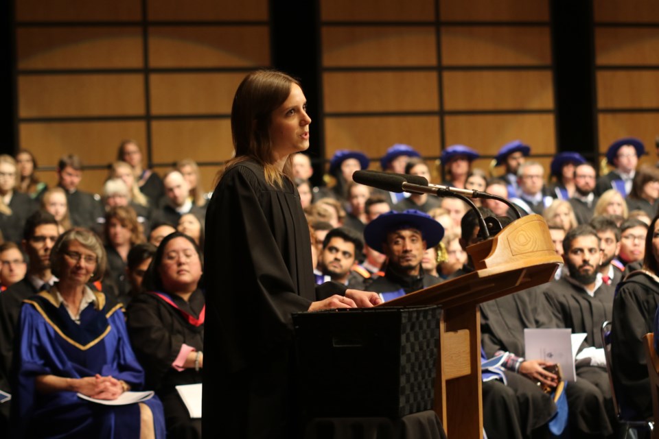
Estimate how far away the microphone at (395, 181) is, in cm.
579.3
